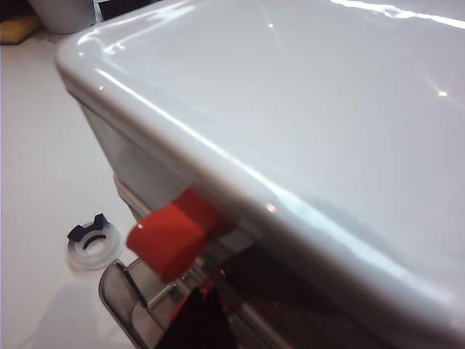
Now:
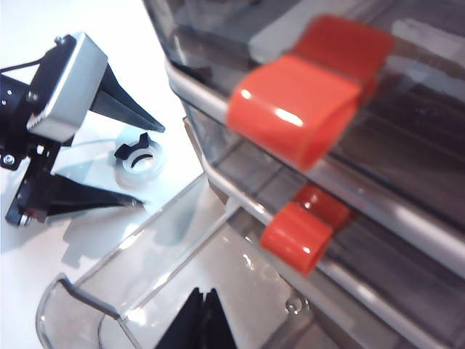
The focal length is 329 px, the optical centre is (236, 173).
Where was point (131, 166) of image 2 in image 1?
[84, 248]
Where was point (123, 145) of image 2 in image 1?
[77, 226]
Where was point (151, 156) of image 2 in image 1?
[104, 237]
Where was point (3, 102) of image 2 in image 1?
out of view
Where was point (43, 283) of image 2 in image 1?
out of view
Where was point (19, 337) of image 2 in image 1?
out of view
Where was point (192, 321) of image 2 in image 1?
on the gripper
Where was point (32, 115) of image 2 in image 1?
out of view
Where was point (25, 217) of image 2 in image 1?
out of view
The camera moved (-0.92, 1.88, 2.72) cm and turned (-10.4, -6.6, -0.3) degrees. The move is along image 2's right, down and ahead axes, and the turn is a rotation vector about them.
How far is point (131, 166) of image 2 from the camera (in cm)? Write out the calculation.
Match in image 1: (84, 248)
Lens distortion: small
Without the rotation = (84, 248) rotated by (10.4, 6.6, 0.3) degrees = (131, 184)
Disparity in y = 184 − 166 = 18 px
Pixels from centre = 184 − 173 = 11 px
Depth = (focal length × move down − pixels from centre × move ahead) ÷ disparity = (329 × 1.88 − 11 × 2.72) ÷ 18 = (618.52 − 29.92) ÷ 18 = 588.6 ÷ 18 = 32.7 cm
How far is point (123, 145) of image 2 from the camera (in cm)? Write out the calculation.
Match in image 1: (77, 226)
Lens distortion: small
Without the rotation = (77, 226) rotated by (10.4, 6.6, 0.3) degrees = (123, 164)
Disparity in y = 164 − 145 = 19 px
Pixels from centre = 164 − 173 = -9 px
Depth = (focal length × move down − pixels from centre × move ahead) ÷ disparity = (329 × 1.88 − (-9) × 2.72) ÷ 19 = (618.52 − (-24.48)) ÷ 19 = 643 ÷ 19 = 33.8 cm
